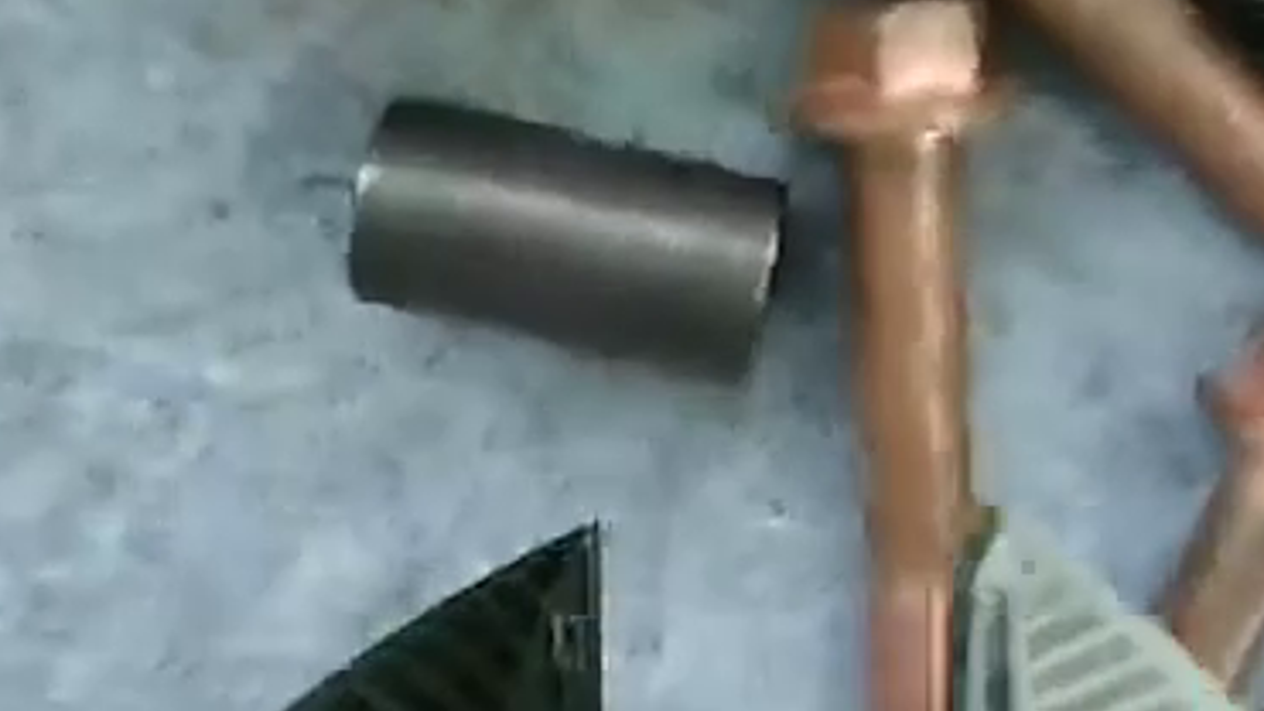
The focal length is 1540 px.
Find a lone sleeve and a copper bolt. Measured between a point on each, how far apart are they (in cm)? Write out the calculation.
Lone sleeve: at (568, 234), depth ≈ 11.7 cm
Copper bolt: at (910, 411), depth ≈ 12.5 cm
Difference across the image ≈ 3.0 cm
Depth difference = 12.5 - 11.7 = 0.8 cm
Distance = √(difference across the image² + depth difference²) = √(3.0² + 0.8²) = 3.1 cm
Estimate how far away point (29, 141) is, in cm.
12.9
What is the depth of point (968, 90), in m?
0.113
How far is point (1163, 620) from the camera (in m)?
0.130
